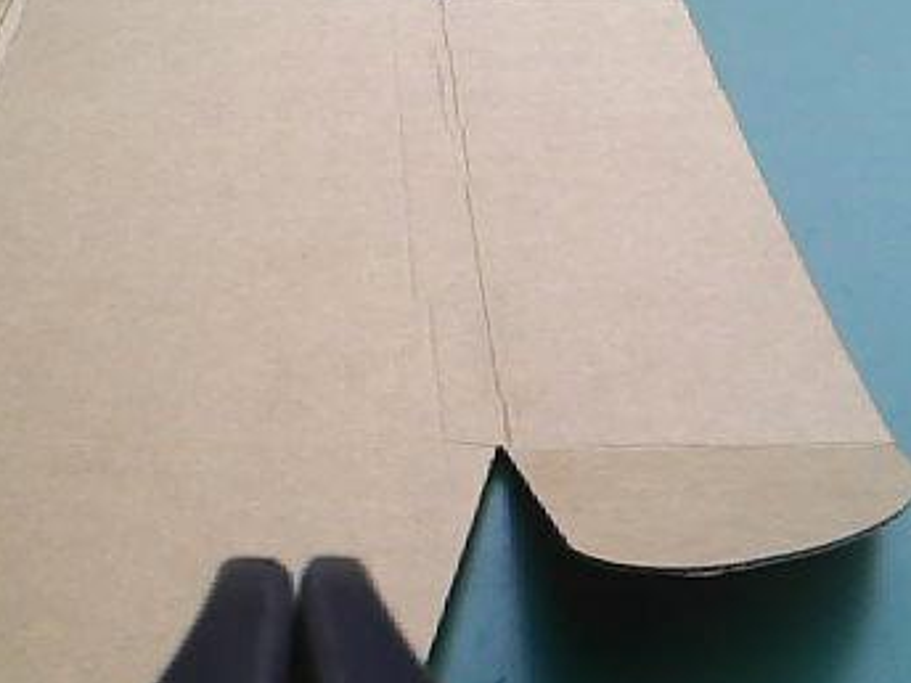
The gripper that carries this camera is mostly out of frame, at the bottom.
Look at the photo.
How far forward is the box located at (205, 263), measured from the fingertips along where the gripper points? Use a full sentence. The box located at (205, 263) lies ahead of the gripper tips, along the gripper axis, by 29.7 centimeters.
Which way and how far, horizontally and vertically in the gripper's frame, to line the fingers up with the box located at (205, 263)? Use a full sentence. To line the gripper up with the box located at (205, 263) in its own frame, it should move 2.6 centimeters left and 6.3 centimeters down.
